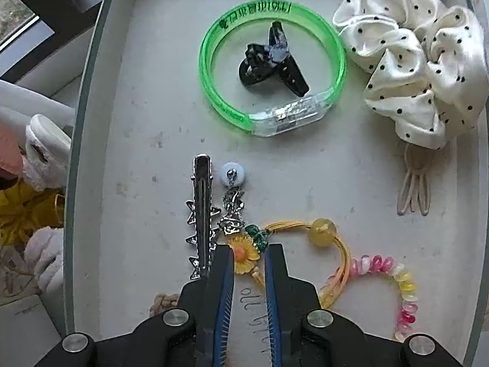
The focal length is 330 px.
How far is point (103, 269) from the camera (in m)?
0.16
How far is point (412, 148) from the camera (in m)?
0.17
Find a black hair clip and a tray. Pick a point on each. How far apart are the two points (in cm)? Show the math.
Black hair clip: at (263, 62), depth ≈ 15.3 cm
Tray: at (145, 117), depth ≈ 17.1 cm
Gap in the image plane ≈ 6.8 cm
Depth gap = 17.1 − 15.3 = 1.8 cm
Distance = √(gap in the image plane² + depth gap²) = √(6.8² + 1.8²) = 7.0 cm
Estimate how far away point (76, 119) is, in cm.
13.9
